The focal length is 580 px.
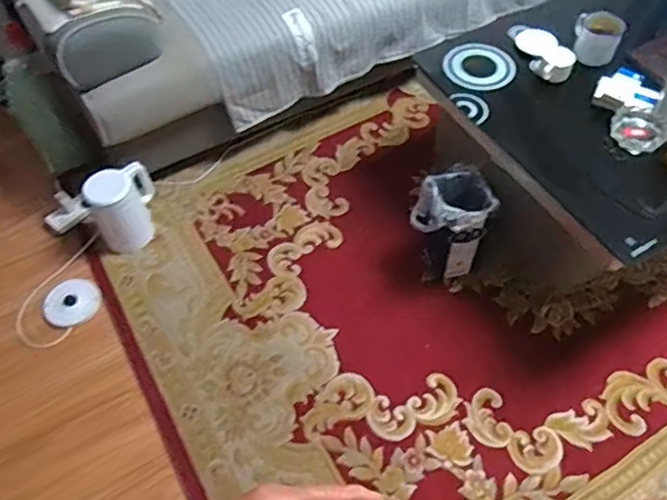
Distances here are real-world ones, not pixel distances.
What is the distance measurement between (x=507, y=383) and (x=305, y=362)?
0.52m

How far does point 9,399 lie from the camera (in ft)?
4.79

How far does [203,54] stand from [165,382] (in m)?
0.88

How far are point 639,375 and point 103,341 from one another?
1.38m

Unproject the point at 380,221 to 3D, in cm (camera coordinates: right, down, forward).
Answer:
(14.1, -8.6, 176.9)

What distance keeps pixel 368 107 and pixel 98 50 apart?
0.90 meters

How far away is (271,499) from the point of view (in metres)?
0.42

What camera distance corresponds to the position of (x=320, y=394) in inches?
57.51

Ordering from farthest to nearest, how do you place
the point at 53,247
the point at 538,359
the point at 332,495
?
1. the point at 53,247
2. the point at 538,359
3. the point at 332,495

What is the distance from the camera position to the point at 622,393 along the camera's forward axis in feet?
4.74

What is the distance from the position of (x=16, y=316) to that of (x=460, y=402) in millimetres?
1222

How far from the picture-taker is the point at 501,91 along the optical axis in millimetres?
1503

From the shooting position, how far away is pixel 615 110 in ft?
4.57

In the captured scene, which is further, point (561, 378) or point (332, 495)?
point (561, 378)

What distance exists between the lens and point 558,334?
1.53 metres

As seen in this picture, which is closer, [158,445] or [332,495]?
[332,495]

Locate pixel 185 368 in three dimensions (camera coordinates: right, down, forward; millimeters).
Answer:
(-385, 310, 1517)

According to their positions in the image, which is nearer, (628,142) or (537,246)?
(628,142)

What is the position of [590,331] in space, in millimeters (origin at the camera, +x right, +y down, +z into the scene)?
(681, 215, 1544)

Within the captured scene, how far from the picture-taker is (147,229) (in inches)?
67.55

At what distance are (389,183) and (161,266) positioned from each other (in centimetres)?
73.9

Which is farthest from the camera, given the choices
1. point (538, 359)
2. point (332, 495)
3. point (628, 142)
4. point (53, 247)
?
point (53, 247)

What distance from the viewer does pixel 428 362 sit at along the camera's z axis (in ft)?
4.98
